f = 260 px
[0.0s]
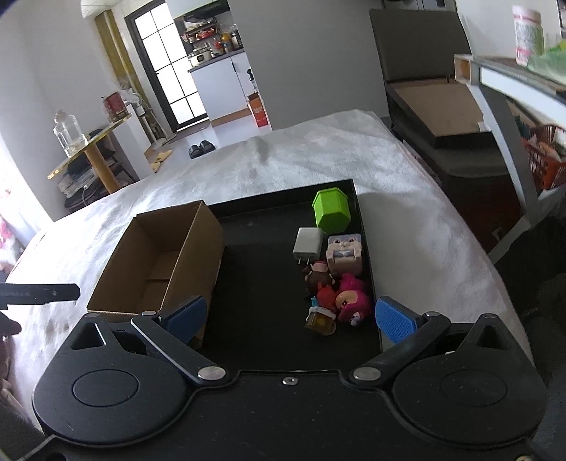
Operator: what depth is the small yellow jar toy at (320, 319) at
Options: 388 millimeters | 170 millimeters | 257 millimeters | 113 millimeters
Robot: 257 millimeters
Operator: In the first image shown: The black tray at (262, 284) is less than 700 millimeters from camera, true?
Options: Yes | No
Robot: Yes
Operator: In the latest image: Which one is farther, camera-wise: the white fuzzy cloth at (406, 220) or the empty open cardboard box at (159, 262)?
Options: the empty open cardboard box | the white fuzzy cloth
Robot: the empty open cardboard box
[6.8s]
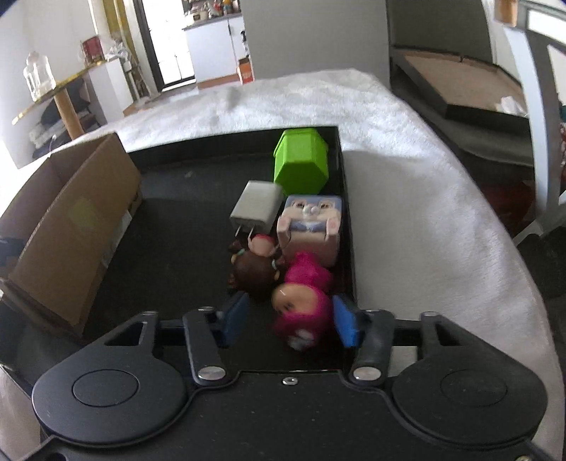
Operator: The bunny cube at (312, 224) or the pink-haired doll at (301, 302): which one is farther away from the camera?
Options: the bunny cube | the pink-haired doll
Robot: the bunny cube
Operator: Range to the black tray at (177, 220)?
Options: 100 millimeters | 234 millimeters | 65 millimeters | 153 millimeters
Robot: 234 millimeters
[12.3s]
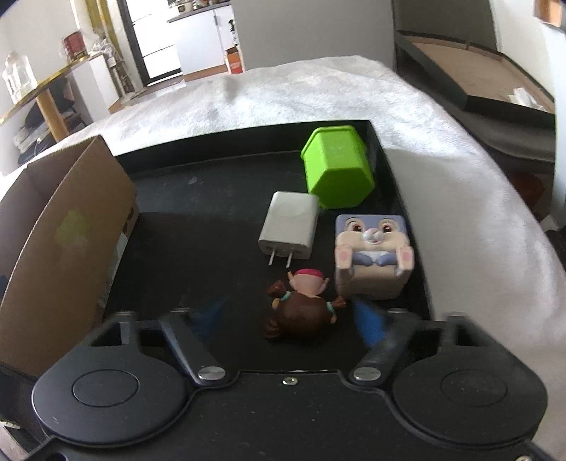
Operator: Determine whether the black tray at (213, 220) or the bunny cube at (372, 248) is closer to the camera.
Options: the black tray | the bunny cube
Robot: the bunny cube
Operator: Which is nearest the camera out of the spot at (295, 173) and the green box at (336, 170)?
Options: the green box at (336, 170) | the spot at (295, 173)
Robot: the green box at (336, 170)
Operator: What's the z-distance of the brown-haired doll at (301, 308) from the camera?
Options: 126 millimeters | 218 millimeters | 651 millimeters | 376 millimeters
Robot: 126 millimeters
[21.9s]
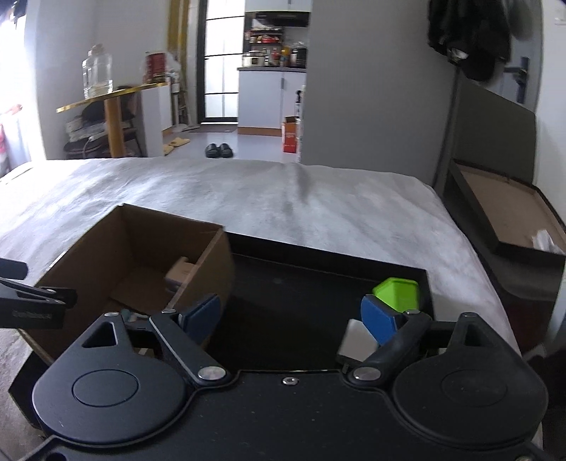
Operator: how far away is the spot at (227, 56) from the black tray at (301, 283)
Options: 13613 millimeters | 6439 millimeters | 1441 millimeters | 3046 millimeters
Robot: 3046 millimeters
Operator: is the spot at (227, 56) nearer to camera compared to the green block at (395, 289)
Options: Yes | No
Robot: No
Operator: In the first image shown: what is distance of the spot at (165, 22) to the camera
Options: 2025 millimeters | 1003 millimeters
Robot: 2025 millimeters
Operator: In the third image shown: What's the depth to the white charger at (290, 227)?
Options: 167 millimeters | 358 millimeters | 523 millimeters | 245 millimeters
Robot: 167 millimeters
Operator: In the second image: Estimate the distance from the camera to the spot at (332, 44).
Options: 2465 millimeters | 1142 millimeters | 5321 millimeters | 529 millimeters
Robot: 1142 millimeters
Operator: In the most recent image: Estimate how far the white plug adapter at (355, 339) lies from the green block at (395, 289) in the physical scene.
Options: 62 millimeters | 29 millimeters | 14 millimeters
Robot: 62 millimeters
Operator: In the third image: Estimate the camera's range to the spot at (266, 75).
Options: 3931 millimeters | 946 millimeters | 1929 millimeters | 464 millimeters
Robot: 464 millimeters
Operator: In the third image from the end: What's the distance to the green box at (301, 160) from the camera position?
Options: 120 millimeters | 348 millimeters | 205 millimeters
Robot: 205 millimeters
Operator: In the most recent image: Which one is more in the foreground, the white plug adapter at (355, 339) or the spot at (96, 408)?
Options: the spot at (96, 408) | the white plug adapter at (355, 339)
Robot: the spot at (96, 408)
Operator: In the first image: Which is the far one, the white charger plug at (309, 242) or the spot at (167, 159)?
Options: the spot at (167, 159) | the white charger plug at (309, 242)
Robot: the spot at (167, 159)
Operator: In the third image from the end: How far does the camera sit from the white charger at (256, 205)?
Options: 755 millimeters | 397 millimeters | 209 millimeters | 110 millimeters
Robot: 209 millimeters
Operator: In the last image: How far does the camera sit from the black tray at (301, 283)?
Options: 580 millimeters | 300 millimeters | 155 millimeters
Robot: 300 millimeters
